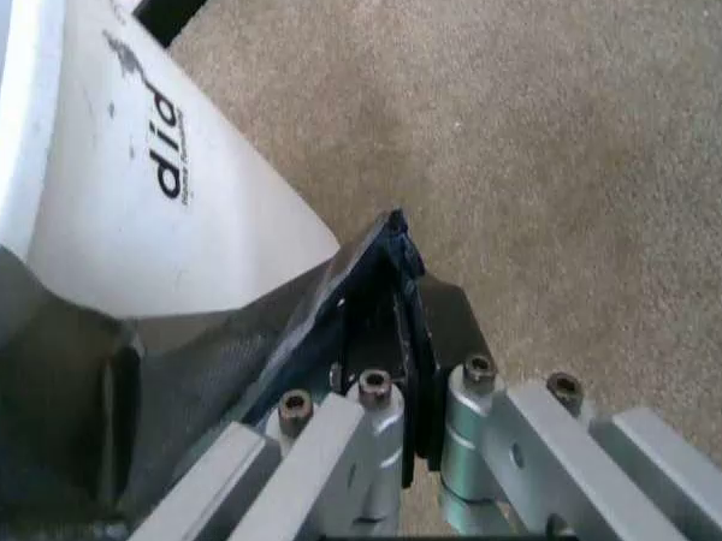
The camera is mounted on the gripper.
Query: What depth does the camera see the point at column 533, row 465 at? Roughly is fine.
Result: 7 centimeters
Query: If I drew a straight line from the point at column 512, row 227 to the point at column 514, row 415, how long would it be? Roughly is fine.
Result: 24 centimeters
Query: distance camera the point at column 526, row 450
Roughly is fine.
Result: 7 centimeters
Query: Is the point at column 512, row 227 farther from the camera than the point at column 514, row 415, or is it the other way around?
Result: The point at column 512, row 227
